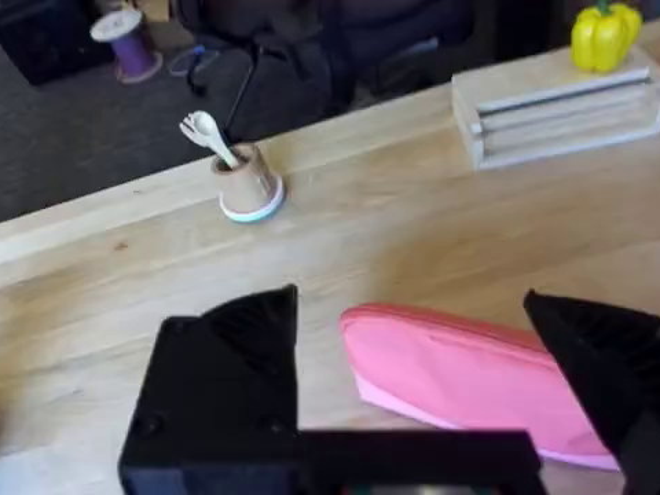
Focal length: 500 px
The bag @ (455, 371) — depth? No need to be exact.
34 centimetres

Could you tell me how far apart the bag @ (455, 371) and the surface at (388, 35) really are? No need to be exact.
126 centimetres

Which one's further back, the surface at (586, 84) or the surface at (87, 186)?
the surface at (87, 186)

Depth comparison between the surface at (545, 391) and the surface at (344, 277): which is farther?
the surface at (344, 277)

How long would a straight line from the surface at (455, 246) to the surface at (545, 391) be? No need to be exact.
19 centimetres

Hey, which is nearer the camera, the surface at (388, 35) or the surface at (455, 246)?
the surface at (455, 246)

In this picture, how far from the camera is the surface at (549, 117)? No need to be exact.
53 centimetres

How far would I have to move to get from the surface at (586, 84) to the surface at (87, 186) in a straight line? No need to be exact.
218 centimetres

